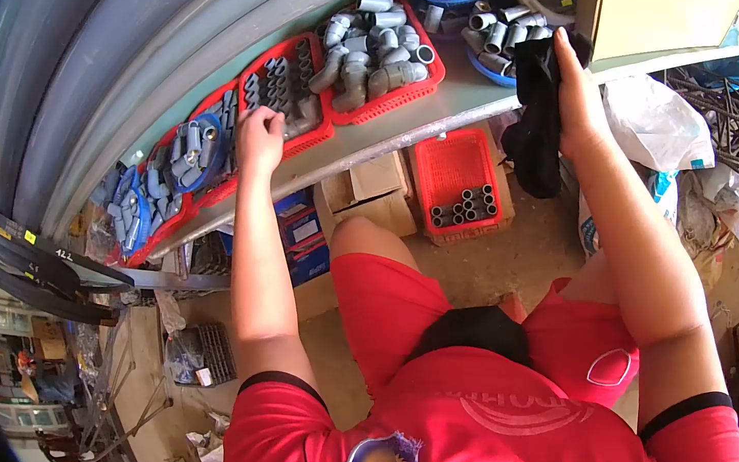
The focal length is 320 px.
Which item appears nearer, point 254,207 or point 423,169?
point 254,207

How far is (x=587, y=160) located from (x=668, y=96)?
60.0cm

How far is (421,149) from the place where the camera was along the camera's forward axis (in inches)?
35.00

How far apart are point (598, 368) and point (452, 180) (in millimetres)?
680

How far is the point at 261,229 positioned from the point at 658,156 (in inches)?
34.13

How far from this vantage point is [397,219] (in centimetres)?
88.9

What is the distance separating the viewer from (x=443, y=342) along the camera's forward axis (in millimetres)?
486

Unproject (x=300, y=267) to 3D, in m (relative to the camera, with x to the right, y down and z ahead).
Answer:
(-0.221, 0.117, 0.982)

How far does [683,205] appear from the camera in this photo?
0.692 meters

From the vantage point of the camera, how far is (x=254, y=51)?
627mm

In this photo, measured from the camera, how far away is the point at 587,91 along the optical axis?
0.762 feet

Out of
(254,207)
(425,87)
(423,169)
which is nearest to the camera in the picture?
(254,207)

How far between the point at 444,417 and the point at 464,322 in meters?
0.265

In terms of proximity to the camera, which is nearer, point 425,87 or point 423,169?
point 425,87

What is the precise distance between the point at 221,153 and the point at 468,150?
2.211 feet

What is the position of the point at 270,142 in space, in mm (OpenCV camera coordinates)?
(-156, -131, 453)

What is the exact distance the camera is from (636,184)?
0.737 ft

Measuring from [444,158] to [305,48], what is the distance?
518 millimetres

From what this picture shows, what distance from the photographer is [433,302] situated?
54.4 centimetres

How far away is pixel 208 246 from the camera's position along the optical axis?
3.324 feet

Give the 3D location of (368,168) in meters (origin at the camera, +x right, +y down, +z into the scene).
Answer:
(-0.004, -0.179, 0.893)

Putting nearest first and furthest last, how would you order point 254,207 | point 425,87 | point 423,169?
point 254,207
point 425,87
point 423,169
